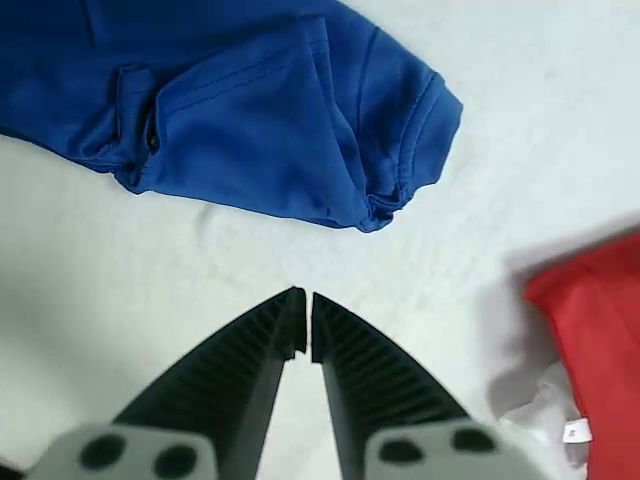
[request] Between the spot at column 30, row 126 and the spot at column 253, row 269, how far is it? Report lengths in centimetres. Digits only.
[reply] 13.2
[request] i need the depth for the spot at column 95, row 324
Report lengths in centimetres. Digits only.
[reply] 25.6
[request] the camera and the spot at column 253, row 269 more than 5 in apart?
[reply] yes
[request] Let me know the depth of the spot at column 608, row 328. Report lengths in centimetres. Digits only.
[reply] 25.2
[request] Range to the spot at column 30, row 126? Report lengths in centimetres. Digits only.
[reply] 22.3
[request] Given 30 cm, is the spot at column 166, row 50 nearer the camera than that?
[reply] yes
